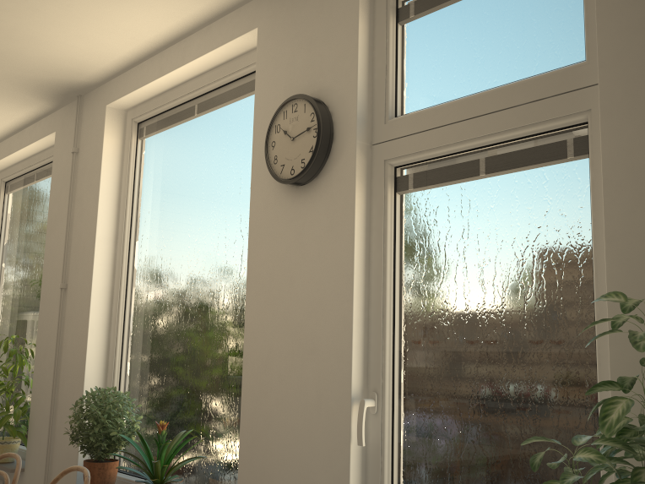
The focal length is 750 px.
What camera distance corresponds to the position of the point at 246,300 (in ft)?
10.6

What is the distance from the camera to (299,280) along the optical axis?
2972mm

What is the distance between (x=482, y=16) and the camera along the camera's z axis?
8.45ft

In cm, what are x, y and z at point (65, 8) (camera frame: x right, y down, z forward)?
(-125, -113, 363)

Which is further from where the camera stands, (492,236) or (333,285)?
(333,285)

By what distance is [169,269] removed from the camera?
4.10 m

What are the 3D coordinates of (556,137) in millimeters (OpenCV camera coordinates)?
(724, -324, 2295)

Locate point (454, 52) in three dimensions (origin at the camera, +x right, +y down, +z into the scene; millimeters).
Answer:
(472, -675, 2652)

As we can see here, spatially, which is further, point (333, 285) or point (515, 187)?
point (333, 285)

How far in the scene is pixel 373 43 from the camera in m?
2.93

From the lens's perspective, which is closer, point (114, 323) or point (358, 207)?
point (358, 207)

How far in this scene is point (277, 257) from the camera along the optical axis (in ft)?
10.2

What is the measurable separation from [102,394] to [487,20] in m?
2.67

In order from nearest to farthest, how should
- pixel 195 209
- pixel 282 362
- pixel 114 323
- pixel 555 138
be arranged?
pixel 555 138 < pixel 282 362 < pixel 195 209 < pixel 114 323

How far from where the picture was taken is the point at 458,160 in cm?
258

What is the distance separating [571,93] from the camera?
2.23 meters

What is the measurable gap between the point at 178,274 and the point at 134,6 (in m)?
1.38

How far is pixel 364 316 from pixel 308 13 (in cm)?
131

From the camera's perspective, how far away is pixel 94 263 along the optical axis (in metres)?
4.44

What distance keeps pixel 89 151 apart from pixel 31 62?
64 centimetres

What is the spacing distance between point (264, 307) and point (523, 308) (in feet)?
3.88

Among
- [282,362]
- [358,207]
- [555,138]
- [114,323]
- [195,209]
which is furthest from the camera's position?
[114,323]

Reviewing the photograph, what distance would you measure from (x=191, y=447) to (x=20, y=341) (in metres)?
2.64
